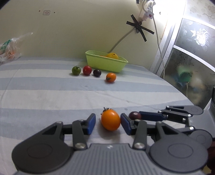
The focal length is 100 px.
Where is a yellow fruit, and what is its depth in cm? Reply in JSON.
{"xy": [112, 55], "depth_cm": 44.5}
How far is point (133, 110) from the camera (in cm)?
22.1
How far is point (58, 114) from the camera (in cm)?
15.3
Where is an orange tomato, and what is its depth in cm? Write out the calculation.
Position in the image: (110, 120)
Edge pixels: (110, 108), (110, 131)
Size in the image = 131 - 108 = 23 px
Real size: about 3.6 cm
Depth = focal length * real size / size in the image = 100 * 3.6 / 23 = 15.7 cm
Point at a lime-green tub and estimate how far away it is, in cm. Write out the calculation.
Position in the image: (106, 66)
Edge pixels: (86, 56), (125, 65)
Size in the image = sqrt((125 - 86)^2 + (65 - 56)^2) = 40 px
Real size: about 15.4 cm
Depth = focal length * real size / size in the image = 100 * 15.4 / 40 = 38.5 cm
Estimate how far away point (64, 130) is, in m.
0.09
